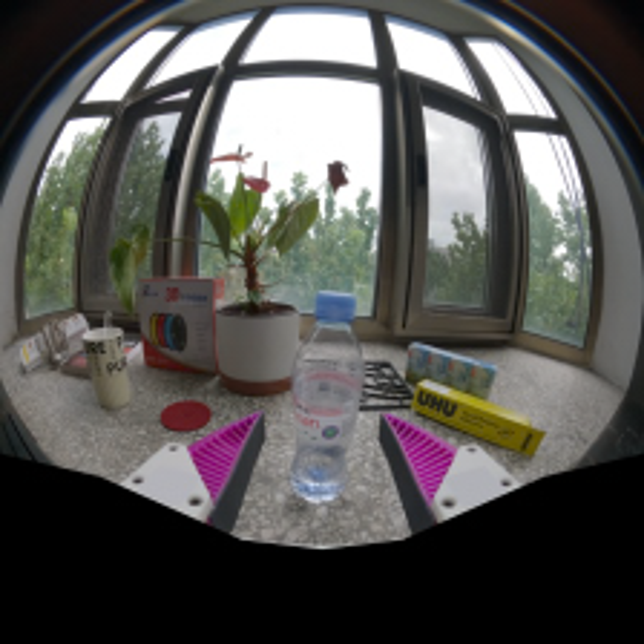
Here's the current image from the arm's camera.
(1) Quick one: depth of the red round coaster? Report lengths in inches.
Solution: ~13.5 inches.
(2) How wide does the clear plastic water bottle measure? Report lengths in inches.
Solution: ~2.1 inches.
